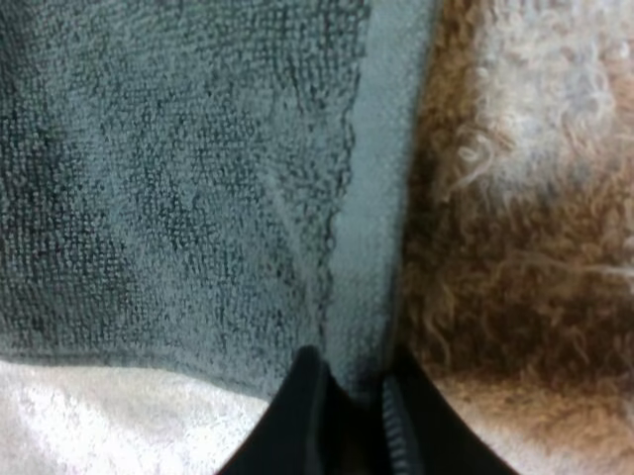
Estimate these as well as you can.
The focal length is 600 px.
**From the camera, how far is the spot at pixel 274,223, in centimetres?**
approx. 12.7cm

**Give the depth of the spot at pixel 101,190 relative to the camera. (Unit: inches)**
approx. 6.1in

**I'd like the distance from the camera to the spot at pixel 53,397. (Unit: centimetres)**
approx. 23.5cm

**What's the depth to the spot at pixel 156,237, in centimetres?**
approx. 15.0cm

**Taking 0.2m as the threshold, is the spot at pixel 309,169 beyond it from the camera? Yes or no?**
no

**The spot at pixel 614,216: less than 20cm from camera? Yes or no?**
yes

